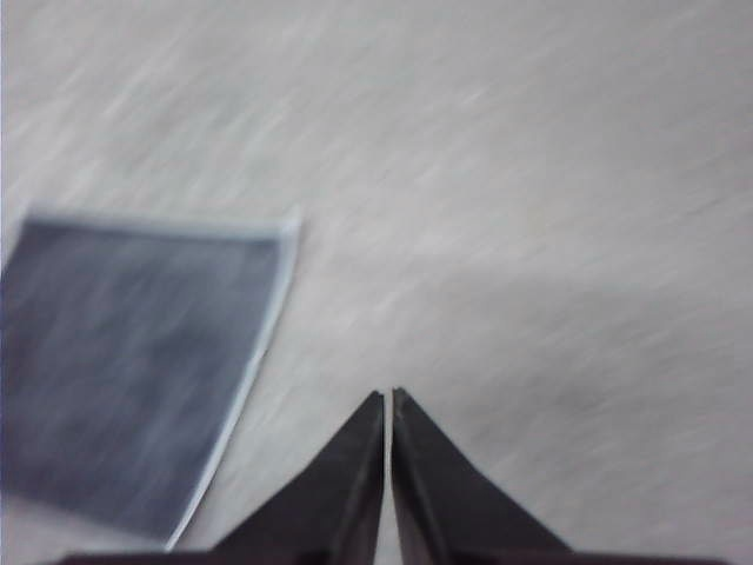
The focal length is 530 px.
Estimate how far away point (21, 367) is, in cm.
38.7
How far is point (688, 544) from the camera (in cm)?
26.5
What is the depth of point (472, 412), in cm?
31.6
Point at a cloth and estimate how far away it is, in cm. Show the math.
Location: (131, 354)
Edge pixels: (64, 512), (165, 225)
Apparent size = sqrt((165 - 64)^2 + (512 - 225)^2) = 304 px
Real size: about 21.4 cm
Depth = focal length * real size / apparent size = 530 * 21.4 / 304 = 37.3 cm
